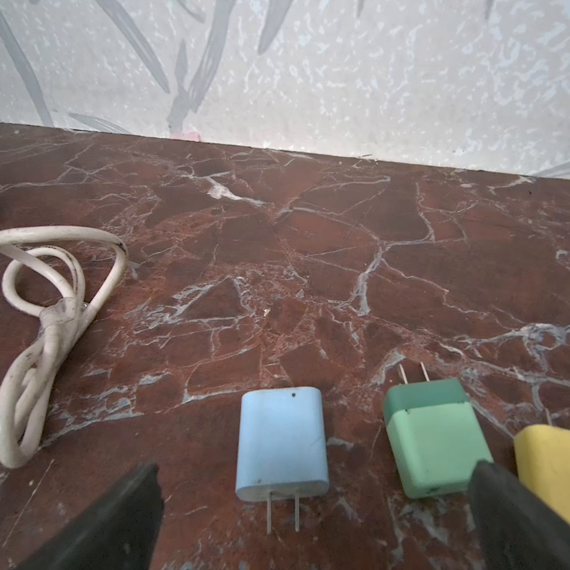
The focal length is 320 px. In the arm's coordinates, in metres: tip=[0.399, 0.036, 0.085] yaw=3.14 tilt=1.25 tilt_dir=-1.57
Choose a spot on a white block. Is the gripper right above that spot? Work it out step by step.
White block: at (282, 467)
Spot straight below the gripper: (317, 536)
Offset right in the picture ≈ -0.016 m
Offset up in the picture ≈ 0.019 m
Picture right, in the arm's axes = (cos(yaw), sin(yaw)) = (cos(3.14), sin(3.14)) = (-1.000, 0.002)
Picture up, in the arm's axes = (-sin(yaw), cos(yaw)) = (-0.002, -1.000)
Move = offset right × picture right + offset up × picture up = -0.016 × (-1.000, 0.002) + 0.019 × (-0.002, -1.000) = (0.016, -0.019) m
Target = tip + move = (0.399, 0.036) + (0.016, -0.019) = (0.415, 0.017) m
Length of the move = √(0.016² + (-0.019)²) = 0.025 m
Lined up (within 0.02 m)? 0.025 ≥ 0.02, so no
